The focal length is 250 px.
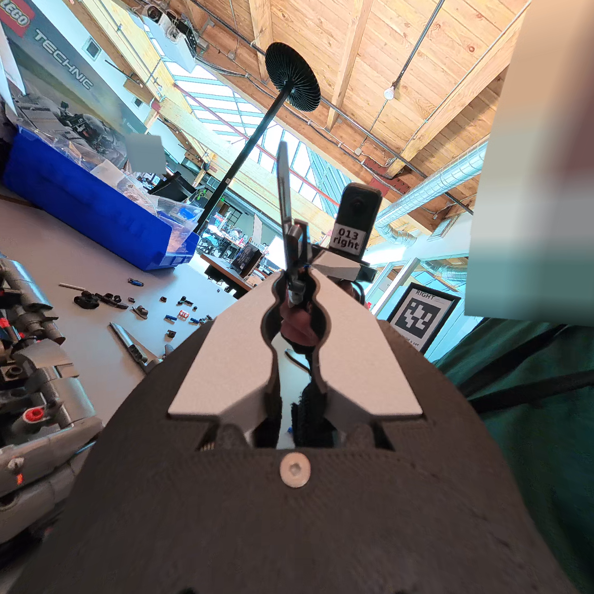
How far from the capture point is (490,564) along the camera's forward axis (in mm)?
38

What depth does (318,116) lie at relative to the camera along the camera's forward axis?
4.117 metres

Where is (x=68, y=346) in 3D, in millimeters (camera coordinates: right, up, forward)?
(-190, -42, 207)

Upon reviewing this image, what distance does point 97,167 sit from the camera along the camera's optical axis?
1.475 feet

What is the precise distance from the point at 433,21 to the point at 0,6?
10.516ft

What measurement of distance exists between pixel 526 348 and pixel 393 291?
4.431m

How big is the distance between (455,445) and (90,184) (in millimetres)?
591

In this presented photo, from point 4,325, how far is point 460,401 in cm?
22.5

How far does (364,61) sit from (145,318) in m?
3.956

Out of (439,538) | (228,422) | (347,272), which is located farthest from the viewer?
(347,272)

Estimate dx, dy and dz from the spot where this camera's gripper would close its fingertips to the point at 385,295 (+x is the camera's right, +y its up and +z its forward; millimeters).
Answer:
(1578, 15, 4285)

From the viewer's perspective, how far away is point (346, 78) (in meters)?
3.111

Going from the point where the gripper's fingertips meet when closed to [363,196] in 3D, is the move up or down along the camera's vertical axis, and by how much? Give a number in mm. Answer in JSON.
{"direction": "up", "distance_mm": 97}

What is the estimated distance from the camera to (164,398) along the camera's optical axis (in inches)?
2.62

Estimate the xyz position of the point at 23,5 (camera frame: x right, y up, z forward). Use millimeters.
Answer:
(-368, 393, 336)

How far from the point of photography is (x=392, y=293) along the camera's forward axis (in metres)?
4.440

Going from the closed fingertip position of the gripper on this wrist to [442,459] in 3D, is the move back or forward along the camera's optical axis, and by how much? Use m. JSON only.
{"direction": "back", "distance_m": 0.097}

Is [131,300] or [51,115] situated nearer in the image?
[131,300]

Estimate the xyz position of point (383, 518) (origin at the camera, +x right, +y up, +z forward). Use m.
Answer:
(0.015, -0.038, 0.043)

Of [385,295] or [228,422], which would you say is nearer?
[228,422]

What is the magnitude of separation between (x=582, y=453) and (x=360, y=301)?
0.178 meters

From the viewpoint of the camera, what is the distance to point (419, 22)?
2264mm

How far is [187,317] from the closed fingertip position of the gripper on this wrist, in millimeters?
317

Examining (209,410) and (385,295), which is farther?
(385,295)

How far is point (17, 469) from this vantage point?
3.61 inches

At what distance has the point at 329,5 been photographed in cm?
263.5

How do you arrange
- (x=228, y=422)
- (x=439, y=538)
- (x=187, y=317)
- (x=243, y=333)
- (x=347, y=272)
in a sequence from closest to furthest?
(x=439, y=538)
(x=228, y=422)
(x=243, y=333)
(x=347, y=272)
(x=187, y=317)
